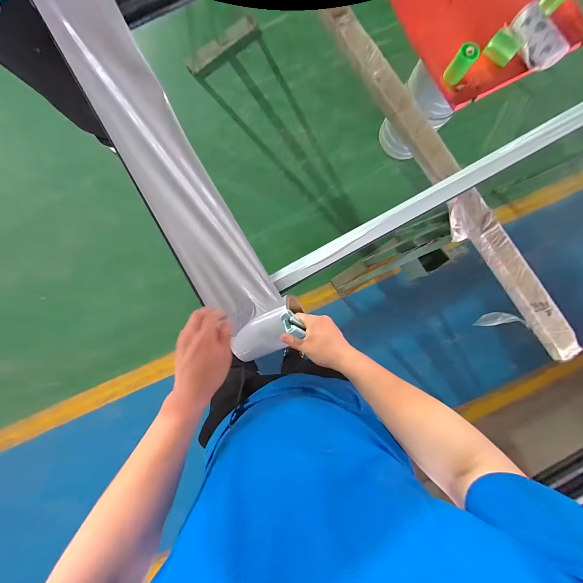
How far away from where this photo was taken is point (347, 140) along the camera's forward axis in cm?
154.5

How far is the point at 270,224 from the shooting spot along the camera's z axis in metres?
1.56

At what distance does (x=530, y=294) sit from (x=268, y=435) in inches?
26.82

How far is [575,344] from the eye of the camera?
0.62 m

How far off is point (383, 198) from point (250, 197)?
31.76 inches

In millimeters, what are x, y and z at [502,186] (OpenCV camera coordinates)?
(1219, -608, 1498)

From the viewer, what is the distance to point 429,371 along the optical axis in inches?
58.46

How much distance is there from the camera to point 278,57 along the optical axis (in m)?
1.63

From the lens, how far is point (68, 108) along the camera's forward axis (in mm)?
1020

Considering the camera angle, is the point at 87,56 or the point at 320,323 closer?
the point at 320,323

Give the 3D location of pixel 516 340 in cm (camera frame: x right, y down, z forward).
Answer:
(127.7, 27.9, 147.2)

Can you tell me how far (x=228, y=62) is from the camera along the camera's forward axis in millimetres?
1495

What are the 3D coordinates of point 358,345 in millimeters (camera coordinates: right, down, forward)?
(401, 320, 1545)

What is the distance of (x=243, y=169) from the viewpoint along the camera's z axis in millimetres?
1504

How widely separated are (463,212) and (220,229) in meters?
0.56

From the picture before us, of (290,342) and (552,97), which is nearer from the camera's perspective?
(290,342)

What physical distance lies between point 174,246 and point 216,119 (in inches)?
51.38

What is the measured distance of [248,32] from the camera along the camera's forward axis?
1.54m

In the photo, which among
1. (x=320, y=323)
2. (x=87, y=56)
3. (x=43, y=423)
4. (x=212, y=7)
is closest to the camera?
(x=320, y=323)

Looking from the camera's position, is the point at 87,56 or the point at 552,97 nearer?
the point at 87,56

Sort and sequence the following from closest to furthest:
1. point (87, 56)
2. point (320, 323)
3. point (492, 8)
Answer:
1. point (320, 323)
2. point (87, 56)
3. point (492, 8)

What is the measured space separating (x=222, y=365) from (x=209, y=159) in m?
1.40

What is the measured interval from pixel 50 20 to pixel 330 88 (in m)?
1.28
